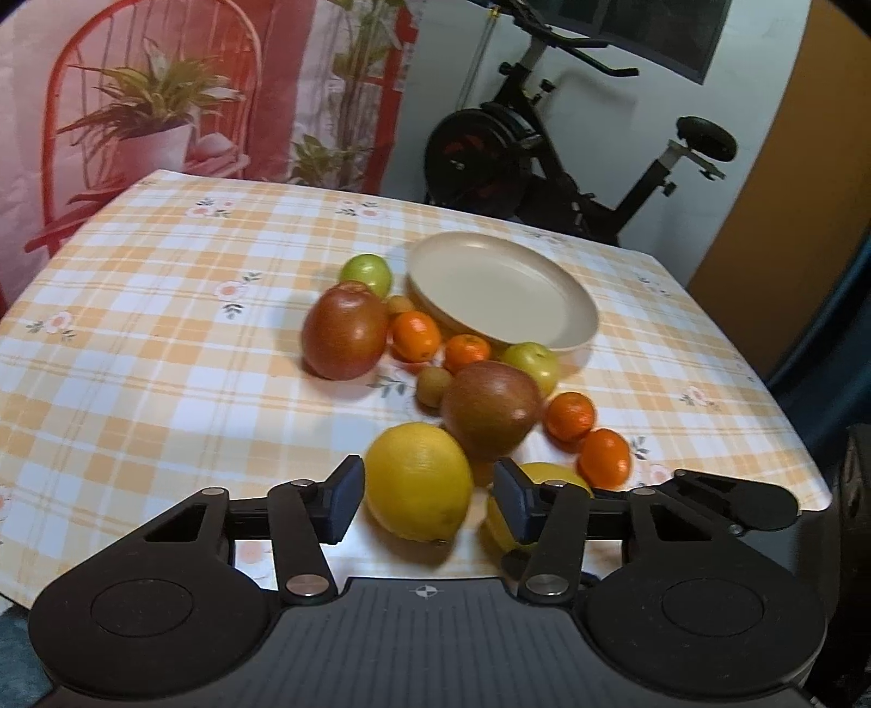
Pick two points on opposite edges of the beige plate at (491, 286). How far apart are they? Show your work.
Actual span ~ 19.2 cm
Edges: (410, 258), (597, 325)
Span in pixels = sqrt((597 - 410)**2 + (325 - 258)**2) = 199 px
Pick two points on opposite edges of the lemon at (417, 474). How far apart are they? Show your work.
Actual span ~ 5.9 cm
Edges: (417, 422), (419, 541)
Span in pixels = sqrt((419 - 417)**2 + (541 - 422)**2) = 119 px
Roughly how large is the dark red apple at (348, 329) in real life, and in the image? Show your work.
Actual span ~ 6.4 cm
Edges: (310, 368), (379, 299)
Span in pixels = sqrt((379 - 310)**2 + (368 - 299)**2) = 98 px
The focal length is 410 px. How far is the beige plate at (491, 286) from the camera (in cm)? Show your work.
Distance = focal length * actual span / span in pixels = 410 * 19.2 / 199 = 39.6 cm
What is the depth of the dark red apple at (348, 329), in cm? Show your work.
Distance = focal length * actual span / span in pixels = 410 * 6.4 / 98 = 26.8 cm
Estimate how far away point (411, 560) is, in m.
0.201
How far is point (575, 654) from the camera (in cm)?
4.3
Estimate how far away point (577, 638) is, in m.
0.046
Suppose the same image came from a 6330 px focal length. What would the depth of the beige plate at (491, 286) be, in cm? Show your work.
Distance = focal length * actual span / span in pixels = 6330 * 19.2 / 199 = 610.7 cm
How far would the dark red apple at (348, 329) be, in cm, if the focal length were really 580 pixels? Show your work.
Distance = focal length * actual span / span in pixels = 580 * 6.4 / 98 = 37.9 cm
